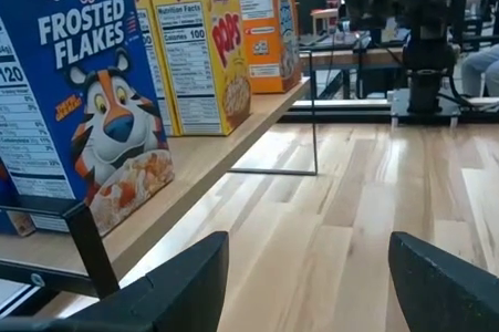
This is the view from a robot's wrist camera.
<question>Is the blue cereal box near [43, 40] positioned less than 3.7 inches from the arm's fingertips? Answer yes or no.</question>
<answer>No</answer>
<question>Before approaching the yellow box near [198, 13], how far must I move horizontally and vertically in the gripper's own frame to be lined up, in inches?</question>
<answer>2.7 left, 3.3 up</answer>
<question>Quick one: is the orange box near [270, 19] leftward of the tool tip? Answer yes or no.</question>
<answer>Yes</answer>
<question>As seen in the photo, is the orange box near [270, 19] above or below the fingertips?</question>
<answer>Above</answer>
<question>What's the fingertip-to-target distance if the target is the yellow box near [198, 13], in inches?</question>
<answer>8.4</answer>
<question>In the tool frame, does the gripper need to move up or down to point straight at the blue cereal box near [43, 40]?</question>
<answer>up</answer>
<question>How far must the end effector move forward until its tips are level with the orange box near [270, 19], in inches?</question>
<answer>12.4</answer>
